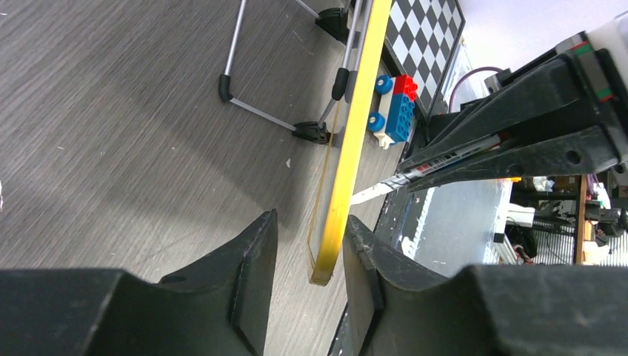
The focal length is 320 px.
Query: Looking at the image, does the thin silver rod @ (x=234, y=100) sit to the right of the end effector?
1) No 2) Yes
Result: 1) No
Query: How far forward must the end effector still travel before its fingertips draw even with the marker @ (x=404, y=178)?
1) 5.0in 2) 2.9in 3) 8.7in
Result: 2) 2.9in
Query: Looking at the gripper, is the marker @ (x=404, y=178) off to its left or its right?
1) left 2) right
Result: 2) right
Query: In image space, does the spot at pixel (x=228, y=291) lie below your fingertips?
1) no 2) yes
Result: 2) yes
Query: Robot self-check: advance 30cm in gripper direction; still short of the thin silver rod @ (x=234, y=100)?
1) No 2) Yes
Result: 1) No
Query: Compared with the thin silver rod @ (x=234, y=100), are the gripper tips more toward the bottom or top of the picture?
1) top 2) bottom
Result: 2) bottom
